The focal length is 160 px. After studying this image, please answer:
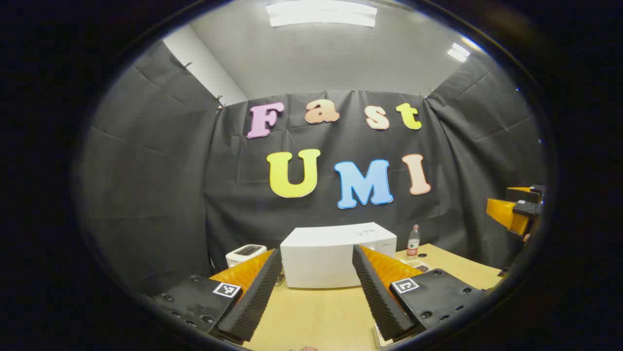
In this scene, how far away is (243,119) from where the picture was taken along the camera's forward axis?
111.3 cm

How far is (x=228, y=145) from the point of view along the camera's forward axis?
41.77 inches

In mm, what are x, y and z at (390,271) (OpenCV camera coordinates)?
(58, 79, 85)

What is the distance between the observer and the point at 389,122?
104.0cm

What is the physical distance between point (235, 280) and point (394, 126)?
4.236 ft

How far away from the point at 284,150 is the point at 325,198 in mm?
449

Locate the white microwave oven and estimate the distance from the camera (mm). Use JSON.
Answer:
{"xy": [321, 261], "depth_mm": 497}

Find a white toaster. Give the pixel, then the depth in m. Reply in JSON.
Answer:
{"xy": [246, 253], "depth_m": 0.600}

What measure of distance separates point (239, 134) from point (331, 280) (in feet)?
4.01

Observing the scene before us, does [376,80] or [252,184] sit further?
[376,80]

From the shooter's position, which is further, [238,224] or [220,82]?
[220,82]

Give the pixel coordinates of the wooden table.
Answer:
(311, 312)

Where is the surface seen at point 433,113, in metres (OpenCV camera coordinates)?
(1.165, -0.703, 1.021)

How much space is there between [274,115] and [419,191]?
126.4 centimetres

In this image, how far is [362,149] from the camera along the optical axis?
99.9cm

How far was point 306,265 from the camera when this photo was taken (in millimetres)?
499

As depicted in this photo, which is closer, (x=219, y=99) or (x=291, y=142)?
(x=291, y=142)

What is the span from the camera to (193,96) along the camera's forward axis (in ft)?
2.63

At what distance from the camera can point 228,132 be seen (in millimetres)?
1098

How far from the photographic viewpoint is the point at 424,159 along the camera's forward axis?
0.96 meters
